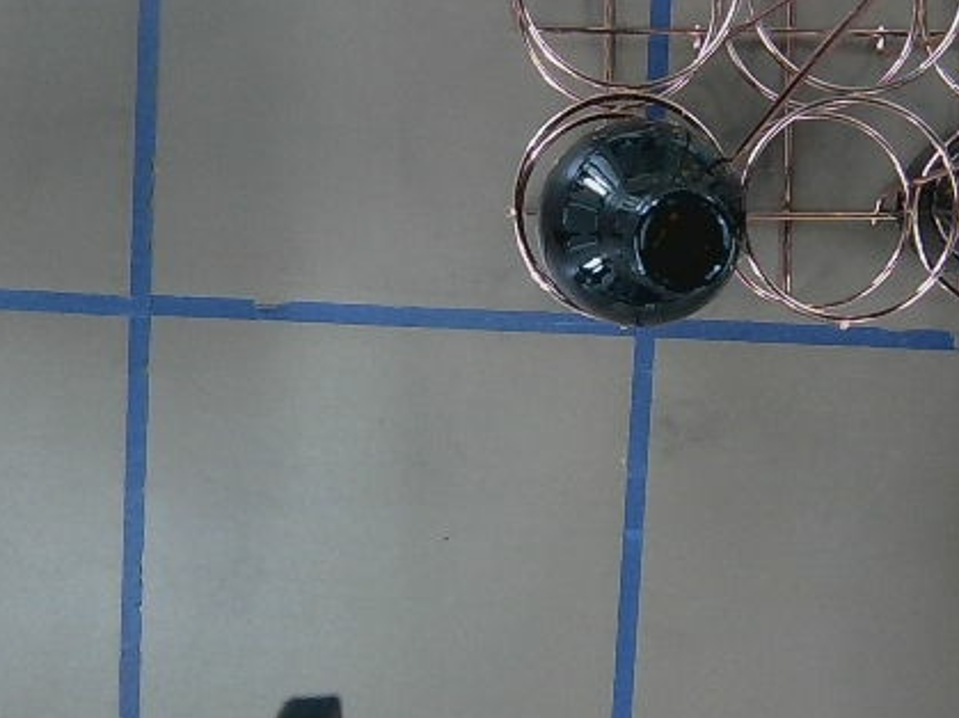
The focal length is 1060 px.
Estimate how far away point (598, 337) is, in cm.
51.9
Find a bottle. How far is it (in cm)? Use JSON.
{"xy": [639, 202], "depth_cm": 27.4}
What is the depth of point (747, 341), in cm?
52.1
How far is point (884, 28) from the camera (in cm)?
51.1
